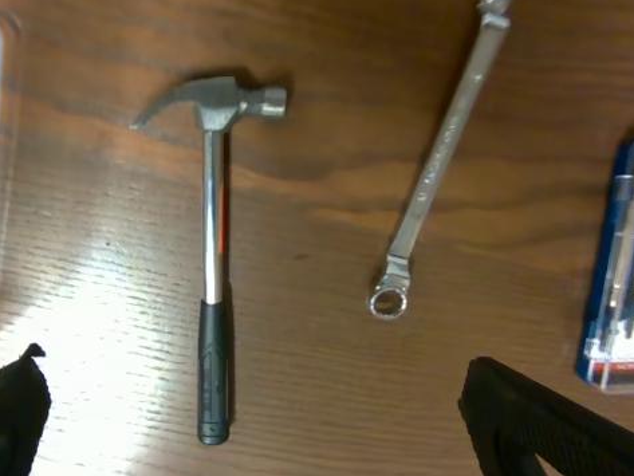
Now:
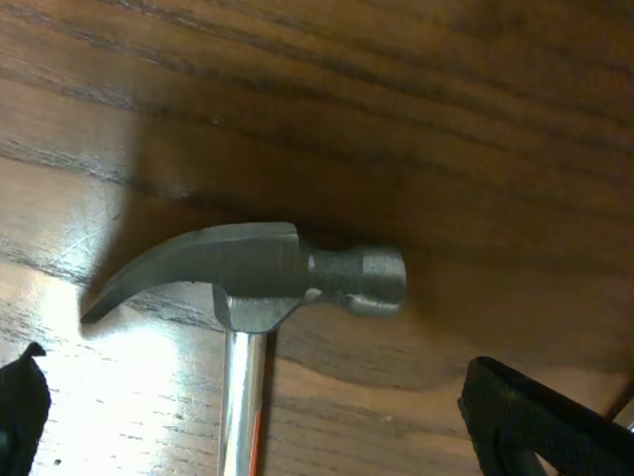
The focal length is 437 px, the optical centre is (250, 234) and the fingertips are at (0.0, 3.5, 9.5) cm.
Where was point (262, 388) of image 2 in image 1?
[223, 169]
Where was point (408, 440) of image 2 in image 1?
[308, 212]
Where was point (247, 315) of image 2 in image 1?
[211, 119]
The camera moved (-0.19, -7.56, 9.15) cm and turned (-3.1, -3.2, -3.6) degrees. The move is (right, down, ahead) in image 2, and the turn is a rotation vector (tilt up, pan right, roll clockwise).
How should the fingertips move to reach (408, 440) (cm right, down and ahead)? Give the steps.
Same point in image 1: (308, 212)
Lens distortion: small
Corrected for the turn = (308, 212) rotated by (3.1, 3.2, 3.6) degrees = (335, 192)
Disparity in y = 192 - 440 = -248 px
Pixels from centre = 192 - 234 = -42 px
Depth = (focal length * move down - pixels from centre * move ahead) / disparity = (437 * (-7.56) - (-42) * 9.15) / (-248) = (-3303.72 - (-384.3)) / (-248) = -2919.42 / (-248) = 11.8 cm
Right of the camera = (x - centre x) * depth / focal length = (408 - 250) * 11.8 / 437 = 4.3 cm
Down from the camera = (y - centre y) * depth / focal length = (440 - 234) * 11.8 / 437 = 5.6 cm
From the fingertips = (right, down, depth) - fingertips = (4.3, 5.6, 11.8) - (0.0, 3.5, 9.5) = (4.3, 2.1, 2.3) cm
Would the fingertips close on that exact spot? no
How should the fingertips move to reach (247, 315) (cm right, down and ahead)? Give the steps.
Same point in image 1: (211, 119)
Lens distortion: small
Corrected for the turn = (211, 119) rotated by (3.1, 3.2, 3.6) degrees = (243, 92)
Disparity in y = 92 - 315 = -223 px
Pixels from centre = 92 - 234 = -142 px
Depth = (focal length * move down - pixels from centre * move ahead) / disparity = (437 * (-7.56) - (-142) * 9.15) / (-223) = (-3303.72 - (-1299.3)) / (-223) = -2004.42 / (-223) = 9.0 cm
Right of the camera = (x - centre x) * depth / focal length = (247 - 250) * 9.0 / 437 = -0.1 cm
Down from the camera = (y - centre y) * depth / focal length = (315 - 234) * 9.0 / 437 = 1.7 cm
From the fingertips = (right, down, depth) - fingertips = (-0.1, 1.7, 9.0) - (0.0, 3.5, 9.5) = (-0.1, -1.8, -0.5) cm
Would the fingertips close on that exact spot? no
